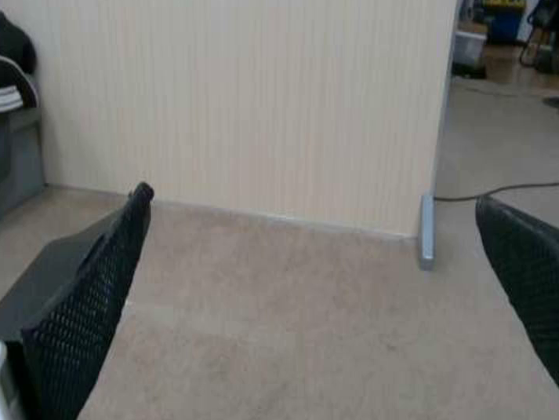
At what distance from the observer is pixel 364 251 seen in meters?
1.017

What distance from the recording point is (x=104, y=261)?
9.1 cm

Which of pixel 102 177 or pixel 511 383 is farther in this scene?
pixel 102 177

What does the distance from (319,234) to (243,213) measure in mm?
238

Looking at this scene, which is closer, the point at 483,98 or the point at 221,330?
the point at 221,330

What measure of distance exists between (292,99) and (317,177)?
0.577 ft

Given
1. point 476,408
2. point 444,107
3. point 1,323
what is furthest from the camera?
point 444,107

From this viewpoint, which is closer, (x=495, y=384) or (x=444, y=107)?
(x=495, y=384)

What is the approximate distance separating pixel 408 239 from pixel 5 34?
121.6 centimetres

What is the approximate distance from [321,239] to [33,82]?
3.043 ft

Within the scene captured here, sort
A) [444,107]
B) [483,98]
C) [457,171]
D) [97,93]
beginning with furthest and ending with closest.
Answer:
1. [483,98]
2. [457,171]
3. [97,93]
4. [444,107]

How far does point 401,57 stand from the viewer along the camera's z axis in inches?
37.86

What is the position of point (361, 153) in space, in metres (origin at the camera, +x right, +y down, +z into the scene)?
(0.222, -0.114, 1.043)

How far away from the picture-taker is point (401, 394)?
2.148 feet

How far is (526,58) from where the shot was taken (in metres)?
4.409

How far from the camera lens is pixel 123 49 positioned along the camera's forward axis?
1086 mm

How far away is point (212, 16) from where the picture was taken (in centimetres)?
101.7

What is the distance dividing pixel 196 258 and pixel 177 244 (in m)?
0.081

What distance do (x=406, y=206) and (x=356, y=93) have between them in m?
0.271

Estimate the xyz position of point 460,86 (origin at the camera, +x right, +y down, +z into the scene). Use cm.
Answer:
(139.7, -71.1, 293.0)

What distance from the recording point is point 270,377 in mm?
675

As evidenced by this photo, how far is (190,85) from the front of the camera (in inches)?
42.47

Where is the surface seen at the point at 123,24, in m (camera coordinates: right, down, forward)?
(-0.429, -0.382, 1.066)
